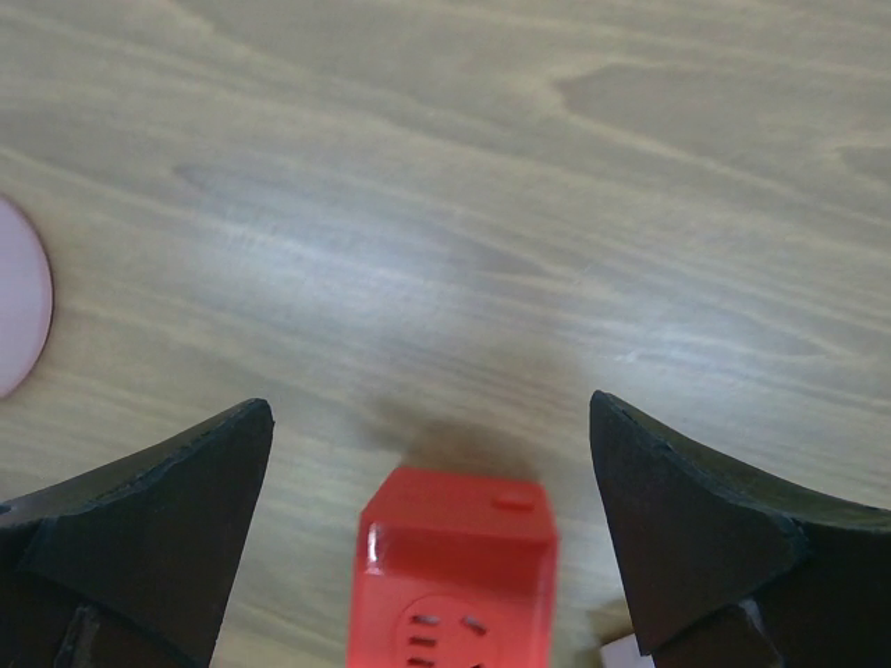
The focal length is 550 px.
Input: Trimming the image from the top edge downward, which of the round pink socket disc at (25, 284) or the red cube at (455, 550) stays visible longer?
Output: The red cube.
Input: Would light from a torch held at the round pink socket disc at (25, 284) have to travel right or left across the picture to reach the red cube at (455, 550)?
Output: Right.
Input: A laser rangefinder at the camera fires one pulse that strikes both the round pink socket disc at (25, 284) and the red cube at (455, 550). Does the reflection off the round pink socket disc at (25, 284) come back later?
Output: Yes.
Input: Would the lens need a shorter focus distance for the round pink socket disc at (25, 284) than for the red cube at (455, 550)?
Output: No.
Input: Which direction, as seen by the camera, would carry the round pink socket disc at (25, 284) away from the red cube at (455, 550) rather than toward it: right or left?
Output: Left.
